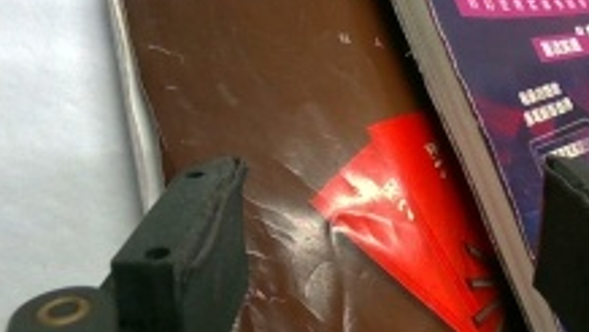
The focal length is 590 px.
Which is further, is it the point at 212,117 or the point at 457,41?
the point at 457,41

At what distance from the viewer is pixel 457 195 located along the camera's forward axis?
0.17 metres

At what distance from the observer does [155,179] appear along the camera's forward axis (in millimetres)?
127

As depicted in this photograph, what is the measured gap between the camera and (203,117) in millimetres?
142

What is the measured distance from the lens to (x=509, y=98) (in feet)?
0.57

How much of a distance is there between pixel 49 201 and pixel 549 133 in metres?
0.14

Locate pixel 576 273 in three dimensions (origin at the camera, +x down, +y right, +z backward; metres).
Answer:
(0.016, 0.043, -0.086)

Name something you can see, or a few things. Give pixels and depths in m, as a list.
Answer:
- brown book (274,103): 0.154 m
- purple magazine (584,63): 0.211 m

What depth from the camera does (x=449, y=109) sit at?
0.17 meters

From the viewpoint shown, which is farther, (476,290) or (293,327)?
(476,290)

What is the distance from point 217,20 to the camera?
0.16 m

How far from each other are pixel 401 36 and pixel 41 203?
0.12 metres

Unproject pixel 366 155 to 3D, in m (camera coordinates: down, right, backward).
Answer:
(-0.003, 0.020, -0.161)

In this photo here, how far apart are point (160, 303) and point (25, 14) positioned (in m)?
0.10

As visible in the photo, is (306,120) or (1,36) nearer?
(1,36)

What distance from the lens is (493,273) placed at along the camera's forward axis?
164mm

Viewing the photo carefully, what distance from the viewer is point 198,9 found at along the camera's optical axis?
0.511 ft

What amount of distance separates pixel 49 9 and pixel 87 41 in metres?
0.01
